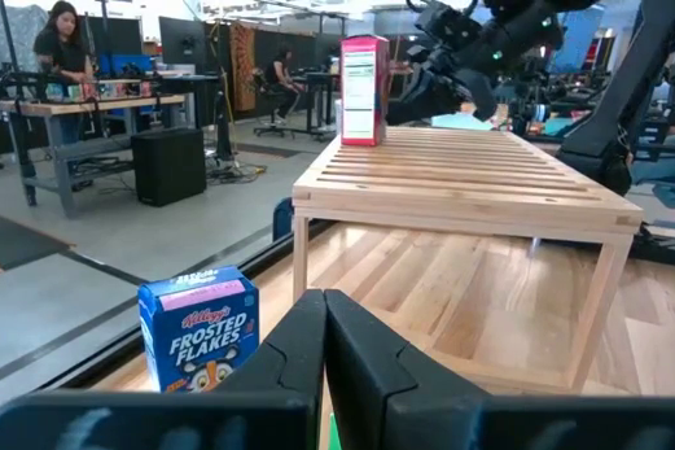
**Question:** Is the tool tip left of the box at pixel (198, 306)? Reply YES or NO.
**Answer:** NO

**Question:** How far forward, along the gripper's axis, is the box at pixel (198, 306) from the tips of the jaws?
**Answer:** Looks like 0.136 meters.

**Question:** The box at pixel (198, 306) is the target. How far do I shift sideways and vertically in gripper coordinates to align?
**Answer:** It's 0.067 meters to the left and 0.075 meters down.

